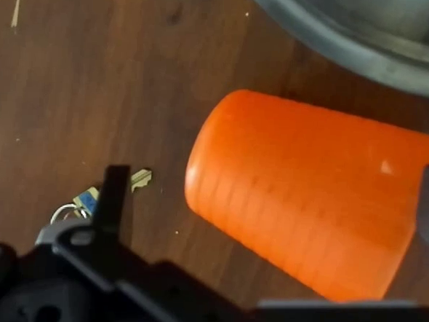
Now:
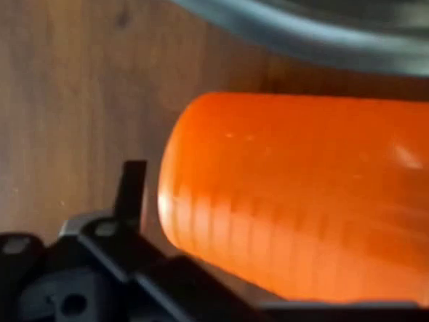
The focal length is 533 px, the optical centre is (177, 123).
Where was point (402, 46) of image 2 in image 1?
[413, 73]
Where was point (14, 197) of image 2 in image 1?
[41, 151]
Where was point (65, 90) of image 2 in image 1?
[110, 66]
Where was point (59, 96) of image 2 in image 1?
[103, 70]
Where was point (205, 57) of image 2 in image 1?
[237, 62]
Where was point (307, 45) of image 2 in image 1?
[347, 58]
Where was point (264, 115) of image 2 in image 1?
[285, 114]
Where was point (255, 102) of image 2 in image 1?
[279, 103]
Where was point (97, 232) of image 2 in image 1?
on the gripper
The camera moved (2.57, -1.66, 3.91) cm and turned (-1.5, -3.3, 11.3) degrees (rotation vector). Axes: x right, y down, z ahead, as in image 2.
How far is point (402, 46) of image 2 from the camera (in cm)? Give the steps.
In image 1: (413, 73)
Lens distortion: small
With the camera's turn undone = (413, 73) rotated by (1.5, 3.3, -11.3) degrees = (435, 8)
Parallax in y = 8 − 46 = -38 px
Pixels from centre = 8 − 123 = -115 px
Depth = (focal length × move down − pixels from centre × move ahead) / parallax = (533 × (-1.66) − (-115) × 3.91) / (-38) = (-884.78 − (-449.65)) / (-38) = -435.13 / (-38) = 11.5 cm
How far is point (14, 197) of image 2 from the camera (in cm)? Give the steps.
In image 1: (41, 151)
Lens distortion: small
With the camera's turn undone = (41, 151) rotated by (1.5, 3.3, -11.3) degrees = (80, 160)
Parallax in x = 80 − 14 = 66 px
Pixels from centre = 80 − 177 = -97 px
Depth = (focal length × move right − pixels from centre × move ahead) / parallax = (533 × 2.57 − (-97) × 3.91) / 66 = (1369.81 − (-379.27)) / 66 = 1749.08 / 66 = 26.5 cm
